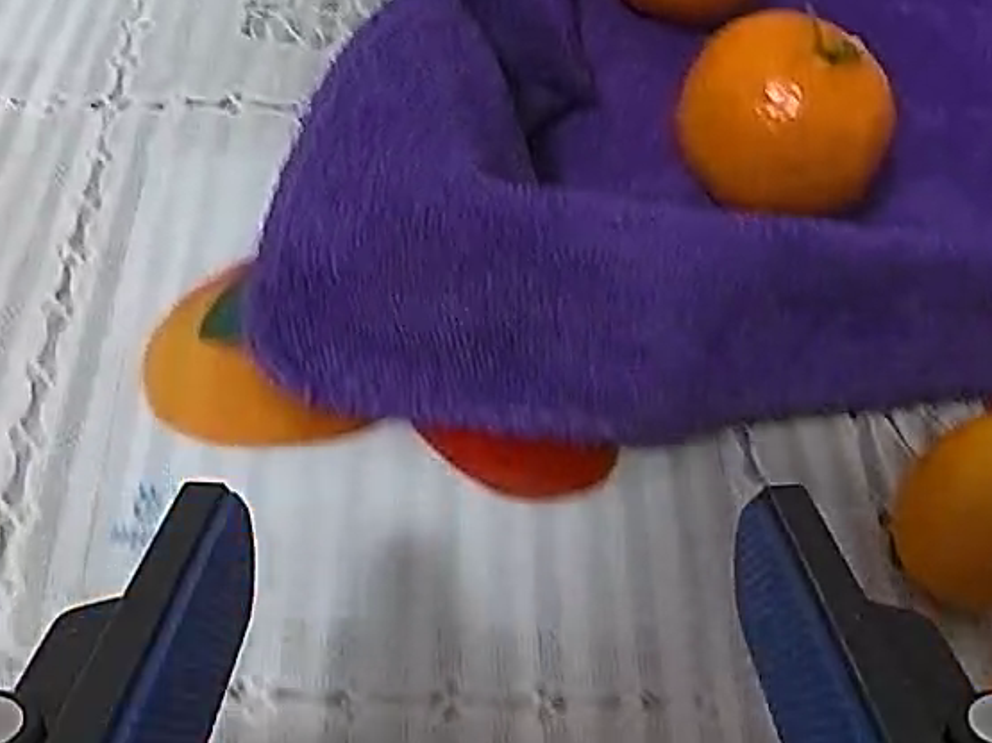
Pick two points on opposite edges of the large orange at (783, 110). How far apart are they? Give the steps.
Actual span ≈ 4.2 cm
Endpoints: (678, 102), (894, 120)
Span in the image = √((894 - 678)² + (120 - 102)²) = 217 px
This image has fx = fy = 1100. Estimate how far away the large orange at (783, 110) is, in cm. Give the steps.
Depth = focal length · actual span / span in the image = 1100 · 4.2 / 217 = 21.3 cm
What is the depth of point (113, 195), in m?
0.202
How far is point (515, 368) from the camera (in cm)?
17.6
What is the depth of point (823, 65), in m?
0.202
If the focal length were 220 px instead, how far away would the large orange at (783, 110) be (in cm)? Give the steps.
Depth = focal length · actual span / span in the image = 220 · 4.2 / 217 = 4.3 cm
